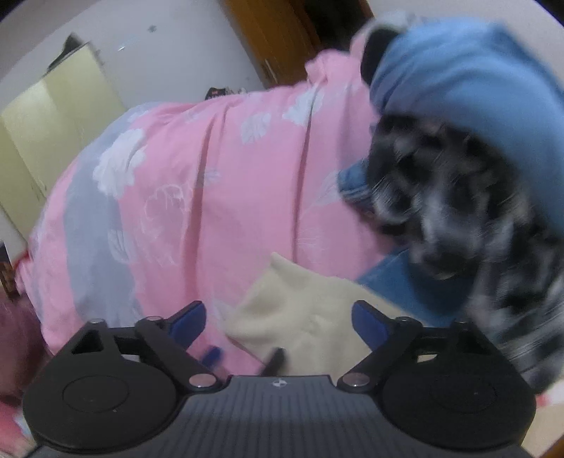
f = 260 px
From the viewpoint, the spot at x=176, y=32 is farther than the spot at x=487, y=189 by approximately 1.305 m.
Of the spot at x=454, y=179 and the spot at x=419, y=189, the shallower in depth is the spot at x=454, y=179.
Seen from the camera, of the spot at x=74, y=184 and the spot at x=105, y=80 the further one is the spot at x=105, y=80.
The distance from the camera to the spot at x=157, y=129 is 0.363 m.
The distance from the spot at x=419, y=189 to the spot at x=105, y=80 is 1.882 m.
From the spot at x=176, y=32 to the spot at x=487, y=189 it is 2.290 m.
